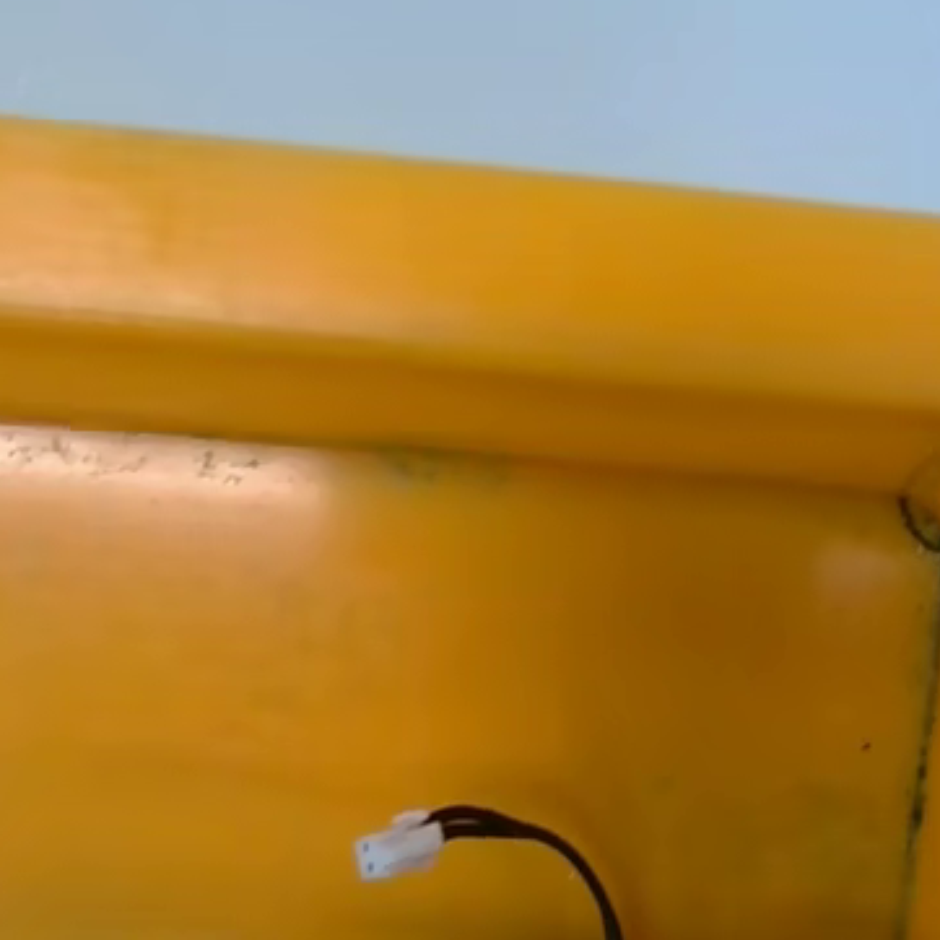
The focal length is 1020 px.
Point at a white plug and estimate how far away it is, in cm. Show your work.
Position in the image: (411, 842)
Edge pixels: (357, 856), (442, 834)
Size in pixels = √((442 - 357)² + (856 - 834)²) = 88 px
Actual size ≈ 1.3 cm
Distance from the camera = focal length × actual size / size in pixels = 1020 × 1.3 / 88 = 15.1 cm
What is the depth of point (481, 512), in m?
0.145
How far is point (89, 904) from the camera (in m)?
0.144
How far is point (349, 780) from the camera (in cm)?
14.6
